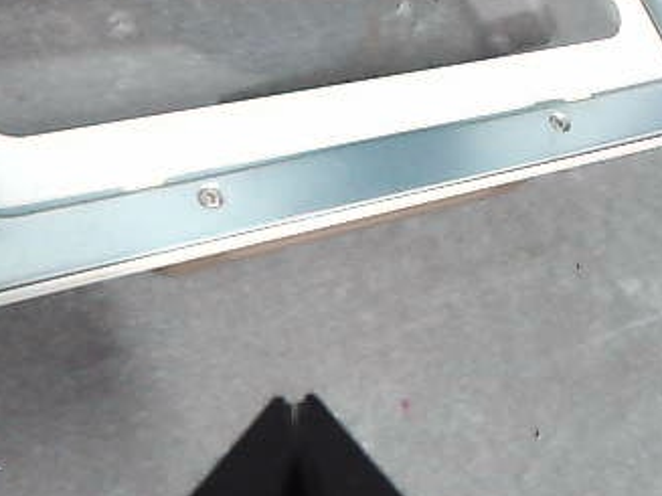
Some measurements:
The lowered oven door seen at (302, 187) sits 251 millimetres from the camera.
The range from the camera to the spot at (630, 79) is 317 millimetres.
Of the spot at (454, 414) and the spot at (282, 231), the one sitting further away is the spot at (454, 414).
